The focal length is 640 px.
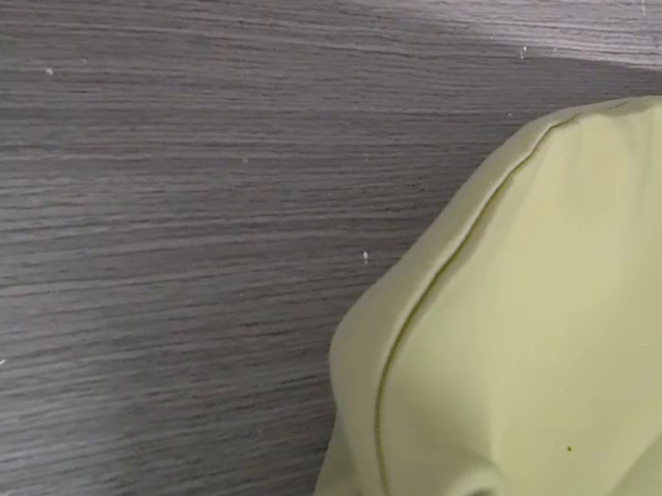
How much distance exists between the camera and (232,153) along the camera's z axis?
227 millimetres

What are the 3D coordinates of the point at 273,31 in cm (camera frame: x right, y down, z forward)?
(-2.0, -7.7, 23.3)

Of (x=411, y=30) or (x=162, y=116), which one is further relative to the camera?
(x=411, y=30)

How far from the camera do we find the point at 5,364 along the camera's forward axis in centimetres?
20.4

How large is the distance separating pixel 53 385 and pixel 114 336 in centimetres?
2.0

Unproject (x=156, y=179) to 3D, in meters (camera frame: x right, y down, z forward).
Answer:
(-0.056, -0.023, 0.219)

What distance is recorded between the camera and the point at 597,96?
28.2cm

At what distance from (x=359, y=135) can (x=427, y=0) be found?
0.064 meters

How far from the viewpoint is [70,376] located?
0.210 meters

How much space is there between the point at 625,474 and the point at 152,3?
243mm

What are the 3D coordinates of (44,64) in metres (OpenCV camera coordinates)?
(-0.090, -0.056, 0.209)

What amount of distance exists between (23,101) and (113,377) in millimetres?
85

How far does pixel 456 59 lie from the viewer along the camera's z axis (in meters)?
0.258

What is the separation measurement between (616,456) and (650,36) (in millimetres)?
185

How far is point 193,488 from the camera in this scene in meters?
0.221

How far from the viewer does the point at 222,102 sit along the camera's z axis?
0.226 meters

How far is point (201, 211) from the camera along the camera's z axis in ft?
0.732

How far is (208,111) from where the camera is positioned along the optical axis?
225 millimetres

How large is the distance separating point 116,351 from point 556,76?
206mm
